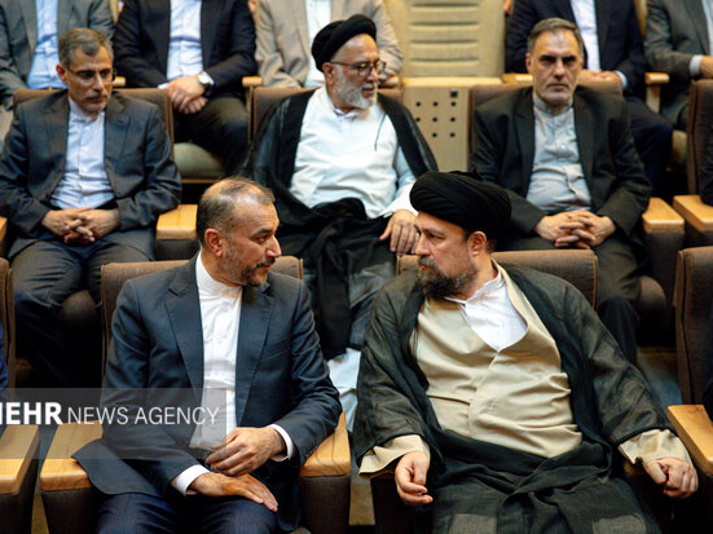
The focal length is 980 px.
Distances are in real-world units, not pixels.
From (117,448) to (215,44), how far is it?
105 inches

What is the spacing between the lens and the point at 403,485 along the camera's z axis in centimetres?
228

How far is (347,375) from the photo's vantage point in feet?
10.8

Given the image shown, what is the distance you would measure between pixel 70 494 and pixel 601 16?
356 cm

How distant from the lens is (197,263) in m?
2.62

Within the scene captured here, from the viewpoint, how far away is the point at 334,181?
372 cm

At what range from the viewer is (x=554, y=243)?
3565 mm

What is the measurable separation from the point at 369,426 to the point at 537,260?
755mm

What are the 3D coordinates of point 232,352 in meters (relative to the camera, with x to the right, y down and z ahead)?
(-0.33, 0.23, 2.57)

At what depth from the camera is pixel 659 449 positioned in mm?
2417

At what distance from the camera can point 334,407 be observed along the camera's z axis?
2.52 m

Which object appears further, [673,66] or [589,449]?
[673,66]

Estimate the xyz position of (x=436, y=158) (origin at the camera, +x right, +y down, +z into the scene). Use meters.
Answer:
(0.36, -0.49, 4.44)

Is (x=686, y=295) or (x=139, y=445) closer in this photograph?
(x=139, y=445)

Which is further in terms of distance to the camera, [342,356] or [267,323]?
[342,356]

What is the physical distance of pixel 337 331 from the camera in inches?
129

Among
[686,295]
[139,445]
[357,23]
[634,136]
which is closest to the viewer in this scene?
[139,445]

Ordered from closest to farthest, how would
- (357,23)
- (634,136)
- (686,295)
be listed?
(686,295) < (357,23) < (634,136)

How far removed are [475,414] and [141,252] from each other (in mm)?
1593

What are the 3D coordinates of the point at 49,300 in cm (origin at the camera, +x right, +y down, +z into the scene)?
(-108, 12, 343)

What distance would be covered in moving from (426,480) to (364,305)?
104 cm

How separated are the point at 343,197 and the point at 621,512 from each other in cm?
175

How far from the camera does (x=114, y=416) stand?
2438mm
